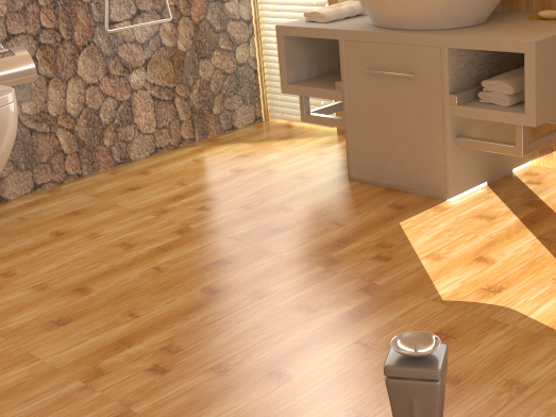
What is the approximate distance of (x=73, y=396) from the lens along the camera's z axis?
7.22ft

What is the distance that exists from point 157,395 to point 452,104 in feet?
4.86

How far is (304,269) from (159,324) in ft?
1.61

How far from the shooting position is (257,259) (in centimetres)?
290

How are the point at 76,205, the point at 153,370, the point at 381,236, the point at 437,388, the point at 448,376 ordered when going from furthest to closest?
1. the point at 76,205
2. the point at 381,236
3. the point at 153,370
4. the point at 448,376
5. the point at 437,388

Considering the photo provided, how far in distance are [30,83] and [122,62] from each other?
529 mm

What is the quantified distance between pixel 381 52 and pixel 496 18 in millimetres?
430

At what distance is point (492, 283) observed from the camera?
2572 millimetres

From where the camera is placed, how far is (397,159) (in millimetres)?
3356

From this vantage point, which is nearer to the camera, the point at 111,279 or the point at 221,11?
the point at 111,279

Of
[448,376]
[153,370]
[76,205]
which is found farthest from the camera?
[76,205]

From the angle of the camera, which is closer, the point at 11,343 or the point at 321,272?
the point at 11,343

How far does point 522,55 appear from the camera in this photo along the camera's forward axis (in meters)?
3.37

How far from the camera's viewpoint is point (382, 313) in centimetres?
246

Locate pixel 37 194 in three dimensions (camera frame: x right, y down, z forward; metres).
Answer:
(-0.95, -0.06, 3.76)

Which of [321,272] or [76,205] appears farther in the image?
[76,205]

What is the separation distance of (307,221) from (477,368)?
1128 mm

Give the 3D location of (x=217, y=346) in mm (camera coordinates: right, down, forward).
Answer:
(-152, 345, 2372)

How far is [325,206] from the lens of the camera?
3.30 metres

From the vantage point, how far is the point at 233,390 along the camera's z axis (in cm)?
216

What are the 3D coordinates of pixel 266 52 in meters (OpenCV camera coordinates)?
(-0.05, -0.73, 4.44)

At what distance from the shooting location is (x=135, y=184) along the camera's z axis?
376cm

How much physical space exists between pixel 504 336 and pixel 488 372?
18 centimetres
